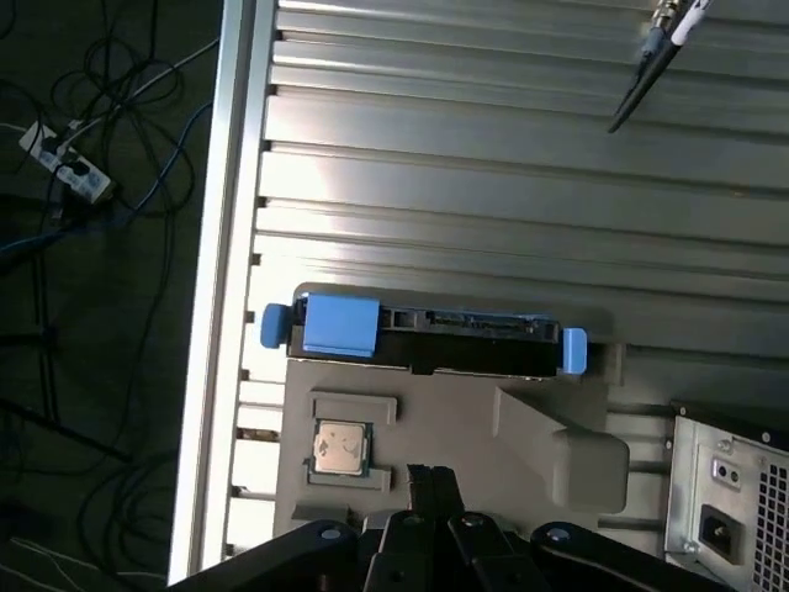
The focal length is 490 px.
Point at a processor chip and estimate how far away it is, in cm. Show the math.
Position in the image: (340, 447)
Endpoints: (313, 446), (368, 450)
Span in pixels = sqrt((368 - 313)**2 + (450 - 446)**2) = 55 px
Actual span ~ 3.6 cm
Depth = focal length * actual span / span in pixels = 490 * 3.6 / 55 = 32.1 cm
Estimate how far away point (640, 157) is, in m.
0.340
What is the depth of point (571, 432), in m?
0.195
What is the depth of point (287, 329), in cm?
17.7
